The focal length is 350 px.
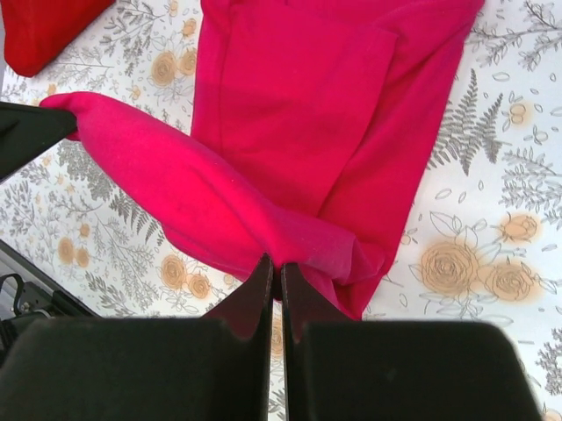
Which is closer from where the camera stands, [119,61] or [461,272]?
[461,272]

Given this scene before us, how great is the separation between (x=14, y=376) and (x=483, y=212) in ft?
0.926

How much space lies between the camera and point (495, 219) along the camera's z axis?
0.249m

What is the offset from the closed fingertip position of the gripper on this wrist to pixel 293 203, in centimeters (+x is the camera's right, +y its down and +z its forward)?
(1.3, -2.9, 16.4)

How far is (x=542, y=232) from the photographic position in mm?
236

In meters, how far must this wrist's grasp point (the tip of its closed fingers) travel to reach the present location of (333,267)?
0.049

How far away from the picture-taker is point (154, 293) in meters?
0.416

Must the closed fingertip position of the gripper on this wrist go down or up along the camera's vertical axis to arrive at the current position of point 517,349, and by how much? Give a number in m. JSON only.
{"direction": "down", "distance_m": 0.078}

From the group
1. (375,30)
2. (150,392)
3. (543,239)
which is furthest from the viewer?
(375,30)

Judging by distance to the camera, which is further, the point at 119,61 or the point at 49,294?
the point at 49,294

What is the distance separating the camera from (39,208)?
534 millimetres

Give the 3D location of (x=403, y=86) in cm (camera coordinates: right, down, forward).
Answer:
(9.5, -10.0, 26.7)

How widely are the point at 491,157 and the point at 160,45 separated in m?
0.369

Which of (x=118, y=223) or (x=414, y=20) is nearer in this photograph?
(x=414, y=20)

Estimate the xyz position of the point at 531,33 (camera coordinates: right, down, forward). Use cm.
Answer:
(17.3, -12.5, 23.6)

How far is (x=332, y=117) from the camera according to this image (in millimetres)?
293

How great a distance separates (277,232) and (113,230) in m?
0.380

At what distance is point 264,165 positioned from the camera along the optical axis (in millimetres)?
329

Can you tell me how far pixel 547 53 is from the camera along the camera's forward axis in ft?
0.764

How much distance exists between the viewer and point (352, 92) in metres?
0.283

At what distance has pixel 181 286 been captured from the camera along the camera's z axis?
395mm

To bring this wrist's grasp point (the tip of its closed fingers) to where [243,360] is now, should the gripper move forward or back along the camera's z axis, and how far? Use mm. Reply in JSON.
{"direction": "back", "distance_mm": 101}

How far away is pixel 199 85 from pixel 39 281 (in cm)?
41.8

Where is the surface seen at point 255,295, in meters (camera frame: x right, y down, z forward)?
(-0.007, 0.022, 0.095)

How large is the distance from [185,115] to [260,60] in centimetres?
11.1

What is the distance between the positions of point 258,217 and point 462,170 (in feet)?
0.619

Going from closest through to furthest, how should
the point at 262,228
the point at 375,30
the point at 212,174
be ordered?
the point at 262,228
the point at 212,174
the point at 375,30
